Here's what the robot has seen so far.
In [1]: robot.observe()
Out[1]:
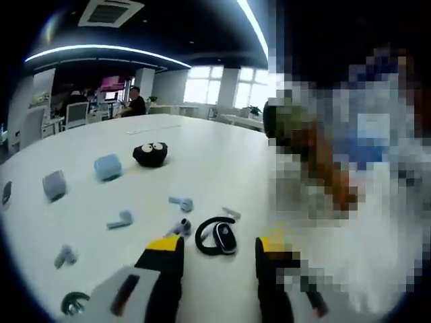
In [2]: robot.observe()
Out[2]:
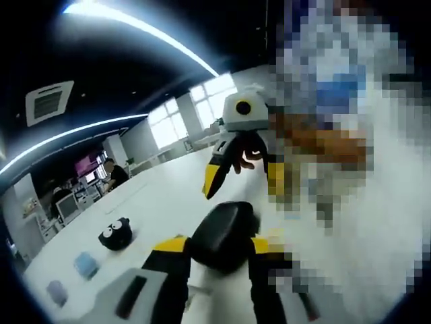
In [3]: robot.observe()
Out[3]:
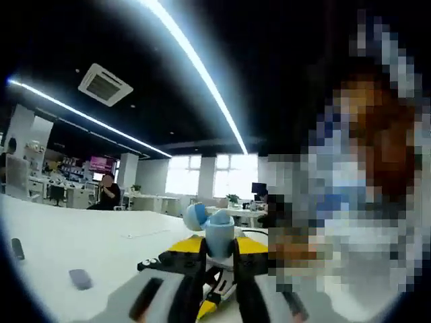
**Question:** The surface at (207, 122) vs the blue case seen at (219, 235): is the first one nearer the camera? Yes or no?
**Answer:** No

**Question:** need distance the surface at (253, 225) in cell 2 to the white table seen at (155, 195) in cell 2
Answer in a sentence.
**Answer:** The direct distance between the surface at (253, 225) in cell 2 and the white table seen at (155, 195) in cell 2 works out to 32.8 cm.

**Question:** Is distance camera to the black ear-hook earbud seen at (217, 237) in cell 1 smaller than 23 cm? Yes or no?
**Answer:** Yes

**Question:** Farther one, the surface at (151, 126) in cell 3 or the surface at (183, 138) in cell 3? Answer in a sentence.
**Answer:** Seen from the camera, of the surface at (151, 126) in cell 3 and the surface at (183, 138) in cell 3 the further one is the surface at (183, 138) in cell 3.

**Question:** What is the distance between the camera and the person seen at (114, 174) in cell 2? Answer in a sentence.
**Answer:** The range from the camera to the person seen at (114, 174) in cell 2 is 207.9 cm.

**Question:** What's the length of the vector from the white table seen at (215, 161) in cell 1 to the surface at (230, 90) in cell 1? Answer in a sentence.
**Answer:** From the white table seen at (215, 161) in cell 1 to the surface at (230, 90) in cell 1 it is 486.6 cm.

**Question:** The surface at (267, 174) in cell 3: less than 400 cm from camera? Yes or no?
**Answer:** No

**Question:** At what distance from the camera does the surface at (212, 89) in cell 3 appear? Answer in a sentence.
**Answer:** The surface at (212, 89) in cell 3 has a depth from the camera of 189.8 cm.

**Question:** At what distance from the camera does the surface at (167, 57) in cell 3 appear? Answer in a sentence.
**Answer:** The surface at (167, 57) in cell 3 lies at roughly 141.7 cm from the camera.

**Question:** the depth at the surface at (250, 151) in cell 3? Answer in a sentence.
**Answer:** The camera is separated from the surface at (250, 151) in cell 3 by 517.0 cm.

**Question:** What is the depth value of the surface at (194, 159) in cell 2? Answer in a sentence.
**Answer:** The camera depth at the surface at (194, 159) in cell 2 is 72.2 cm.

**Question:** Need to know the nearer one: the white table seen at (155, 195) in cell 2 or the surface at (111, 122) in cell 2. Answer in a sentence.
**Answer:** The nearer to the camera, of the white table seen at (155, 195) in cell 2 and the surface at (111, 122) in cell 2, is the white table seen at (155, 195) in cell 2.

